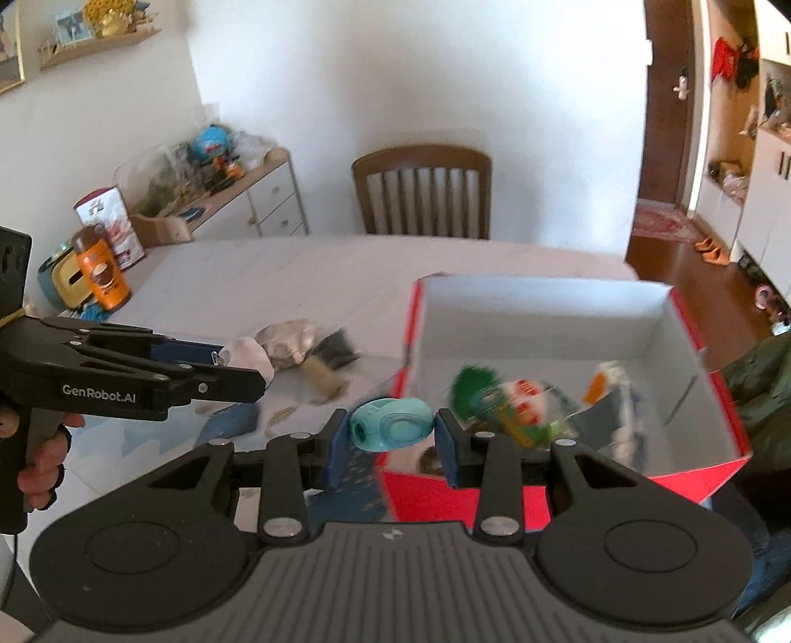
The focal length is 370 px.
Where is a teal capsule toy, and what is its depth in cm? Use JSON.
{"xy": [383, 425], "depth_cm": 13.1}
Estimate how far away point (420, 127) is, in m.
1.115
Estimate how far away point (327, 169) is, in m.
1.290
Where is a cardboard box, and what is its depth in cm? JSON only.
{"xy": [520, 327], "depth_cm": 38.4}
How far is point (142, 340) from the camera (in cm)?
20.2
